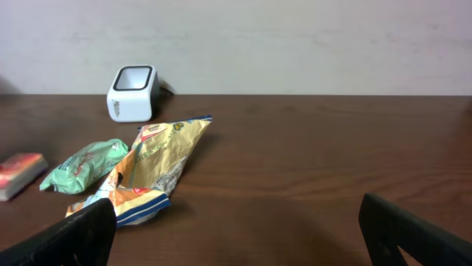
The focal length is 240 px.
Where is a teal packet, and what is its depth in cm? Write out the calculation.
Pixel: (85, 164)
Endpoints: (73, 153), (94, 182)
Size in pixels = sqrt((94 - 73)^2 + (182 - 153)^2) = 36 px
Actual size ≈ 5.0 cm
Distance from the camera = focal length * actual size / size in pixels = 240 * 5.0 / 36 = 33.3 cm
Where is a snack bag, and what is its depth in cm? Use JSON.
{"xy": [158, 166], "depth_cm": 33.6}
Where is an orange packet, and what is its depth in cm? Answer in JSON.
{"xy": [21, 174], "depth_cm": 32.5}
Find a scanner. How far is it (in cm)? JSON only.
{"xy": [133, 91], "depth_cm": 47.5}
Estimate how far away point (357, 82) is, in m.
0.58
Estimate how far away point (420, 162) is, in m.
0.36
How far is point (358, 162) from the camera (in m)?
0.37
